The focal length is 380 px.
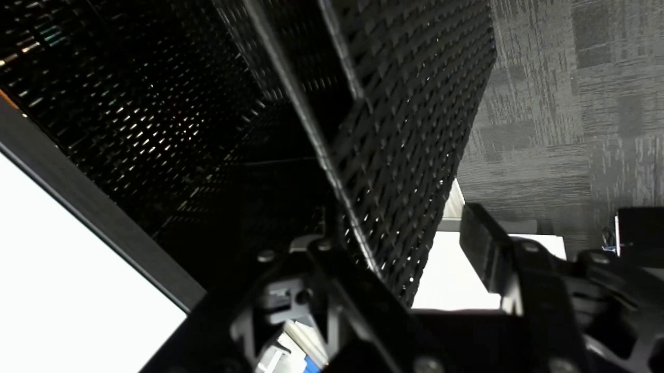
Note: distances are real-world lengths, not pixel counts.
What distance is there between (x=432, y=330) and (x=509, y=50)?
1.40 metres

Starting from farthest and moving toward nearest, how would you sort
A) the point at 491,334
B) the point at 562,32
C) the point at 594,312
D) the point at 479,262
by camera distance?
1. the point at 562,32
2. the point at 479,262
3. the point at 594,312
4. the point at 491,334

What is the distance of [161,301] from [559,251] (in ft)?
6.08

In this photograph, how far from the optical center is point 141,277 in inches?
9.12

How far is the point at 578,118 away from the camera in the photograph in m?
1.33

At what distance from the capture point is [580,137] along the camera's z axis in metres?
1.37

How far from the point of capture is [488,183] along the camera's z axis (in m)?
1.66

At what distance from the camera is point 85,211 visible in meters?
0.20

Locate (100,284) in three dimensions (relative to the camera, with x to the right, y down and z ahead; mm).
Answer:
(-132, 55, 216)

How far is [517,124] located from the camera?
4.692ft

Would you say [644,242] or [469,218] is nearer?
[469,218]

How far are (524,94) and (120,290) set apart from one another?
143.0cm

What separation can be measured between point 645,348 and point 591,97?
1432mm

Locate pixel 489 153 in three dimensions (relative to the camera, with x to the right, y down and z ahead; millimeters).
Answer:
(639, -142, 1561)

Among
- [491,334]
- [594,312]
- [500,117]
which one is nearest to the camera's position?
[491,334]

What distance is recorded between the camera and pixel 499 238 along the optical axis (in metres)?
0.14

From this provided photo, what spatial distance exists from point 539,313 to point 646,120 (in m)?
1.53

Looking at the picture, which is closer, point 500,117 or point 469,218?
point 469,218

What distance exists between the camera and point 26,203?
0.604 ft

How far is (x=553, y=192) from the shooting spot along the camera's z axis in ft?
5.13

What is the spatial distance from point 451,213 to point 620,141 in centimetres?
76.3

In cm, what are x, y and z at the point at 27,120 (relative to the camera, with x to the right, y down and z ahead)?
(-14.5, -3.2, 18.0)

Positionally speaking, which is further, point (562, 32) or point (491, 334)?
point (562, 32)
